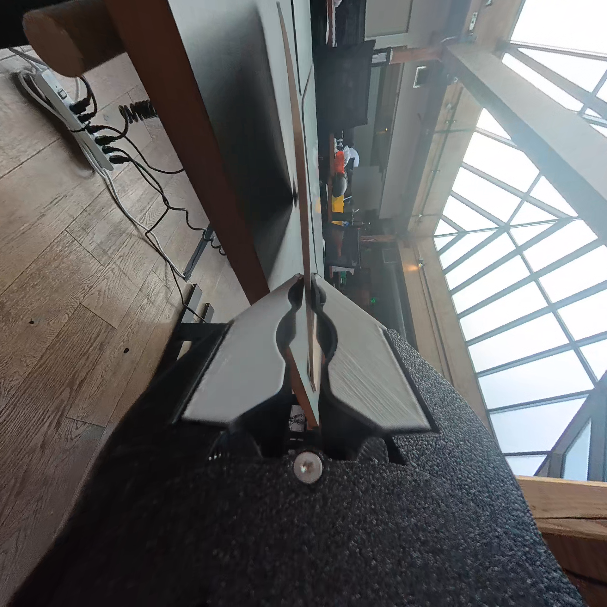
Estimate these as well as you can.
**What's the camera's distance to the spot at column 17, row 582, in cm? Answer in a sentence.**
In this image, the depth of the spot at column 17, row 582 is roughly 64.8 cm.

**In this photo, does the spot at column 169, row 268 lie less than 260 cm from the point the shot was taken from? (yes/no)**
yes

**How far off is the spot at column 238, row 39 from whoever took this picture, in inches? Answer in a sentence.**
Seen from the camera, the spot at column 238, row 39 lies at a depth of 7.6 in.

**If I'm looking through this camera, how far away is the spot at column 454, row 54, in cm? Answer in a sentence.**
The distance between the lens and the spot at column 454, row 54 is 470.3 cm.

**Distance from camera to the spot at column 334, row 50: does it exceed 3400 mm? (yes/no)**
no

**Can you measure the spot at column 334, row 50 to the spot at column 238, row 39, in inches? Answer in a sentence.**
The real-world distance between the spot at column 334, row 50 and the spot at column 238, row 39 is approximately 69.8 in.

